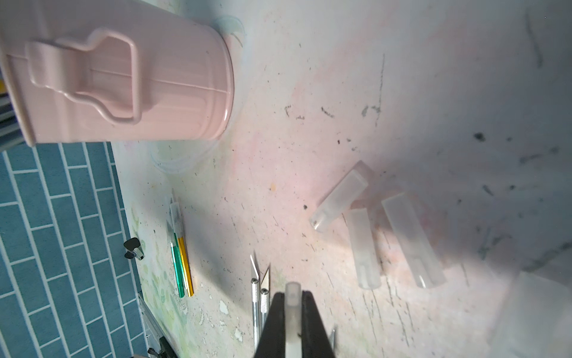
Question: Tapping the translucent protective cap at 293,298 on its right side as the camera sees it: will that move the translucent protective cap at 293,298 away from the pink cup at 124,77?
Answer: No.

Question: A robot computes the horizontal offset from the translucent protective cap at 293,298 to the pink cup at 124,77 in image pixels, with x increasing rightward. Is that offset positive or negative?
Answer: Negative.

